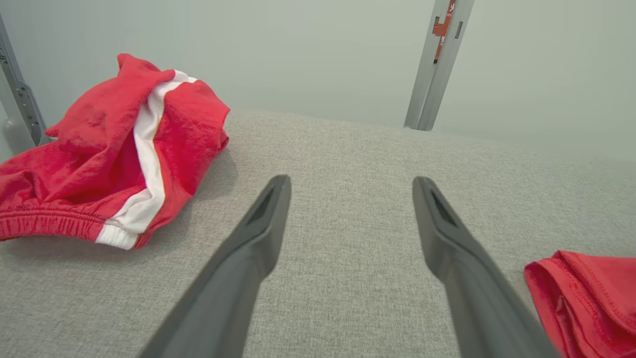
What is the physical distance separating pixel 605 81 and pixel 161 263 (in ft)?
3.09

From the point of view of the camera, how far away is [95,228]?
20.2 centimetres

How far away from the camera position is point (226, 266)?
0.07m

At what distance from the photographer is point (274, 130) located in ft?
1.30

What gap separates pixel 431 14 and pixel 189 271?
65.4cm

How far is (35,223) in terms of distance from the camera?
0.648 feet

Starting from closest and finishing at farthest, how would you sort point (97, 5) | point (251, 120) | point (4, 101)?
1. point (251, 120)
2. point (4, 101)
3. point (97, 5)

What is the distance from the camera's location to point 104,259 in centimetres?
22.2

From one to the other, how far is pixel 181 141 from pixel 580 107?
0.88 metres

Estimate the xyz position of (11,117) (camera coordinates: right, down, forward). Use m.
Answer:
(-0.580, -0.117, 0.587)

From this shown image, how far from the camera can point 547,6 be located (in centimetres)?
57.4

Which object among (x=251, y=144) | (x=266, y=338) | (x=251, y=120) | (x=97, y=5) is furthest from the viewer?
(x=97, y=5)

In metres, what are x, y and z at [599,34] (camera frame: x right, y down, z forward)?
(0.617, -0.317, 0.589)

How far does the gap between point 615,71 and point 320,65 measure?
27.13 inches

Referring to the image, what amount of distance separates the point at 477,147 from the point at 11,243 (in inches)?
19.63

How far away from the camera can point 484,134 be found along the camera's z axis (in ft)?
2.44

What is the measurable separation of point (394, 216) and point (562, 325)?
5.58 inches

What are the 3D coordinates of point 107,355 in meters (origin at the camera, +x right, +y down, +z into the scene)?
(-0.117, 0.099, 0.175)

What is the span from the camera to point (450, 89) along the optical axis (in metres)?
0.69

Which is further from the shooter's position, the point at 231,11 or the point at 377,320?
the point at 231,11

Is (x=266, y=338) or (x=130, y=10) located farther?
(x=130, y=10)

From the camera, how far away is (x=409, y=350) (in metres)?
0.18

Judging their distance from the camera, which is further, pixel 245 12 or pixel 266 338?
pixel 245 12
